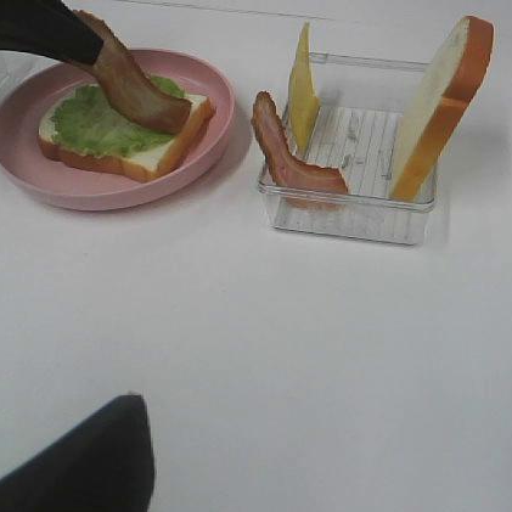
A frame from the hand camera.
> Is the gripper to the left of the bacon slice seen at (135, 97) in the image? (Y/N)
N
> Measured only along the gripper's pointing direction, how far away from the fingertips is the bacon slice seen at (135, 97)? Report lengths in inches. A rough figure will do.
Around 16 in
